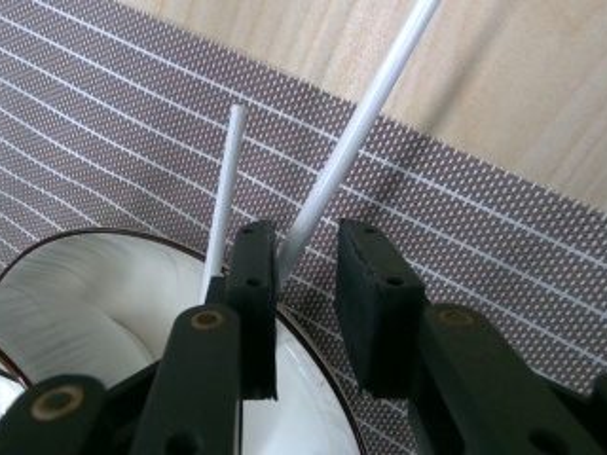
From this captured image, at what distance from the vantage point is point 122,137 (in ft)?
0.537

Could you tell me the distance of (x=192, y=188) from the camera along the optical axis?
15.9cm

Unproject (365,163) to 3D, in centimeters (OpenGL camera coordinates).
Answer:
(2.0, 2.1, -13.7)

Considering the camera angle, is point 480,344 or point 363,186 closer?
point 480,344

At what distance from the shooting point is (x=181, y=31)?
14.8 centimetres

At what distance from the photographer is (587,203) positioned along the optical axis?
0.122 meters

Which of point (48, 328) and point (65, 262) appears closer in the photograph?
point (48, 328)

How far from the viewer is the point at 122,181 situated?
0.168 meters

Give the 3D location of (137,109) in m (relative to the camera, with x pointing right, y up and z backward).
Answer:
(-0.066, 0.047, -0.159)

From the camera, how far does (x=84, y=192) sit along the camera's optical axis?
0.175 meters

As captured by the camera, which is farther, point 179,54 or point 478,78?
point 179,54

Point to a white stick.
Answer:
[357,133]

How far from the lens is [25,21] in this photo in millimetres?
167

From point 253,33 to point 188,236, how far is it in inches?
3.14

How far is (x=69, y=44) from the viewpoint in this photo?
16.3cm

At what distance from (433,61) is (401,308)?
0.085m

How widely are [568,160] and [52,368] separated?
15.3cm

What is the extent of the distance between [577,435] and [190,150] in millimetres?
141
